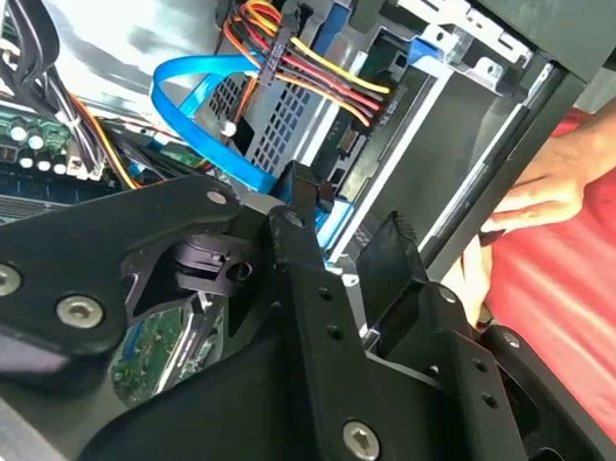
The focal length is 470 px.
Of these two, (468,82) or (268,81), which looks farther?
(468,82)

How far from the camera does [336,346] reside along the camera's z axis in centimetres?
7.7

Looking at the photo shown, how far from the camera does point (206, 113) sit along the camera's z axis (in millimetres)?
290

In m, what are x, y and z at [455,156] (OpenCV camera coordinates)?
(0.077, -0.038, 0.242)

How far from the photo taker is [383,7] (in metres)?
0.180

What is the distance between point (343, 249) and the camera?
239mm

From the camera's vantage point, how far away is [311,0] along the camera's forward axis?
0.729 ft

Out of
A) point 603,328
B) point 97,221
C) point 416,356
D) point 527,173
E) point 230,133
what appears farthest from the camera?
point 603,328

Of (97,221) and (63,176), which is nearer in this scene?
(97,221)

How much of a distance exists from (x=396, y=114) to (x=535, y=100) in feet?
0.220

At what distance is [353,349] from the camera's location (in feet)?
0.256

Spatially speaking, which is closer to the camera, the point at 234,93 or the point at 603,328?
the point at 234,93

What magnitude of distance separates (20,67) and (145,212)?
0.421 ft

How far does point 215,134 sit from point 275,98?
5.5 cm

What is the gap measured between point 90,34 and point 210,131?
88 mm

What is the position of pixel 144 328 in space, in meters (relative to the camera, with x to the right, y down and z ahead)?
(-0.134, 0.081, 0.380)

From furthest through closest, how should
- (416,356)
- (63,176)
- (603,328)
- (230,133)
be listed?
(603,328), (63,176), (230,133), (416,356)

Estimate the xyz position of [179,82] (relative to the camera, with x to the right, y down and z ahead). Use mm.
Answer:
(-85, -98, 309)

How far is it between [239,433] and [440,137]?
0.229 metres

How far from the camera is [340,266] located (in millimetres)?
246

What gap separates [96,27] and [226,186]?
212mm

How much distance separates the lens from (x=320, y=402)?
2.55 inches

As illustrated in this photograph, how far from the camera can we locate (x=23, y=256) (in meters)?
0.069
